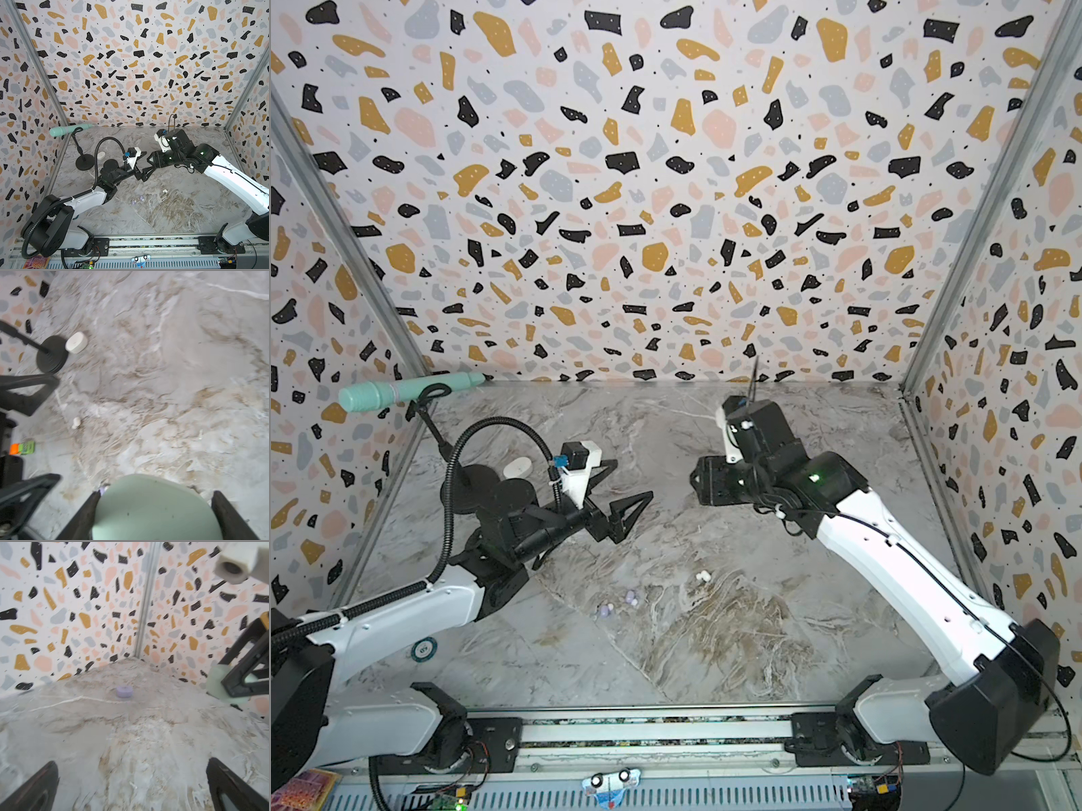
(1) what depth is the mint-green charging case seen at (x=154, y=519) at
Measure in metres. A rough figure will do. Leave out the unit.
Solution: 0.08
(2) distance from camera to the table seen at (x=207, y=388) (metres)? A rough figure will do. Leave out the unit.
Solution: 0.33
(3) Check which of the surface at (x=6, y=482) and the surface at (x=155, y=397) is farther from the camera.
Solution: surface at (x=155, y=397)
(4) Pick the nearer of the surface at (x=149, y=363) and the surface at (x=91, y=502).
Solution: surface at (x=91, y=502)
(5) As seen in the photo, which lies farther from the camera: the surface at (x=28, y=400) or the surface at (x=170, y=476)?
Solution: surface at (x=170, y=476)
(6) Depth of the surface at (x=153, y=526) from the viewer (metres)? A rough figure will do. Leave out the unit.
Solution: 0.08
(7) Please compute the straight-line distance between the mint-green charging case seen at (x=154, y=519) and the table seen at (x=207, y=388). Measure in metres. A rough figure will do. Leave out the unit.
Solution: 0.30
